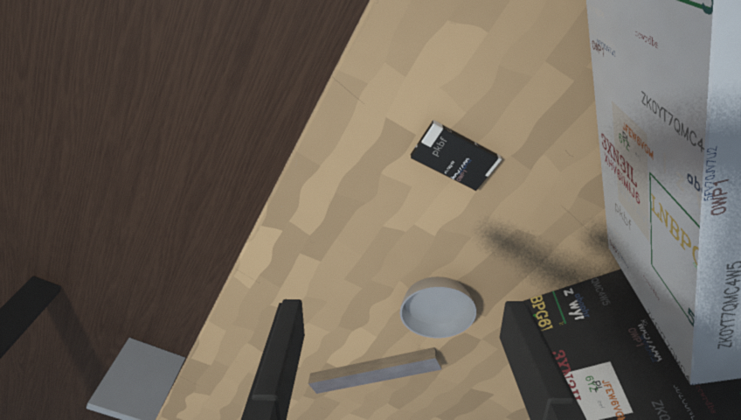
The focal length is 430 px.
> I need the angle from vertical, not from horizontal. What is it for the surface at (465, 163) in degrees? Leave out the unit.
90
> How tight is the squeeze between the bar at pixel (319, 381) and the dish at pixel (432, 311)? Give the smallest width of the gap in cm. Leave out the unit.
3.6
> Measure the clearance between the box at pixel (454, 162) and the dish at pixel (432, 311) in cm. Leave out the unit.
9.2
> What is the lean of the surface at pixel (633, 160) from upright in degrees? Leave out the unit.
0
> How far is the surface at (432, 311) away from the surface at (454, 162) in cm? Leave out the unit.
15.9
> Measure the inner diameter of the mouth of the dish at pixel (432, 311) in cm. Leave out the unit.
6.3
